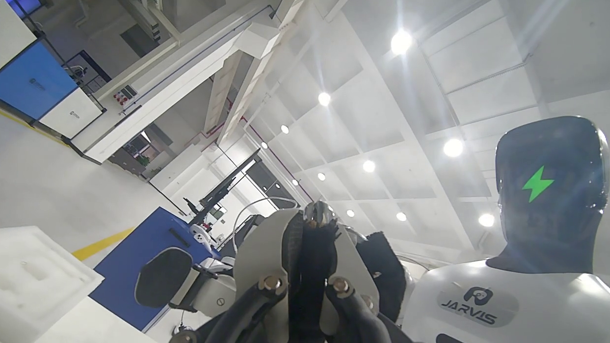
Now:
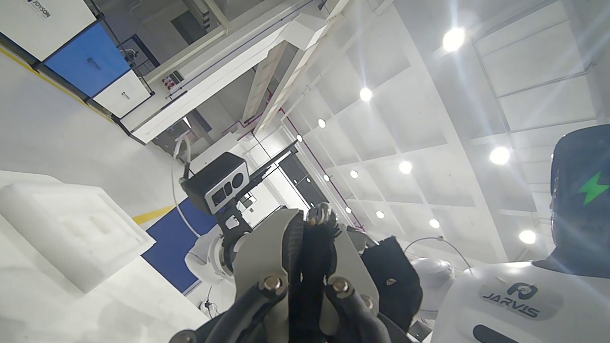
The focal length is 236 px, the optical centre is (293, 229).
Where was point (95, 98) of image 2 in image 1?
[41, 120]
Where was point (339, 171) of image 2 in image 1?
[307, 175]
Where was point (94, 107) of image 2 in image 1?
[41, 130]
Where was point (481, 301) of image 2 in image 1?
[440, 309]
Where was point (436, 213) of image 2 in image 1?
[401, 206]
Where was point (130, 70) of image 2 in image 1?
[78, 88]
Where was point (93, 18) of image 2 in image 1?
[33, 38]
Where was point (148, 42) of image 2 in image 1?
[96, 57]
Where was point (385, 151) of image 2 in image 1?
[349, 152]
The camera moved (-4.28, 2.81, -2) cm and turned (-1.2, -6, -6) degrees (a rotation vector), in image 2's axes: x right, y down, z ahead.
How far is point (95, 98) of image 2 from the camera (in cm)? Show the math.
Match in image 1: (41, 120)
Lens distortion: too large to triangulate
Depth: about 341.2 cm
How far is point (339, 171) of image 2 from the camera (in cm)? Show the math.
Match in image 1: (307, 175)
Lens distortion: small
Without the rotation = (307, 175) rotated by (1.2, 6, 6) degrees = (338, 172)
Parallax in x = 338 - 339 = -1 px, too small to triangulate
Depth: about 659.6 cm
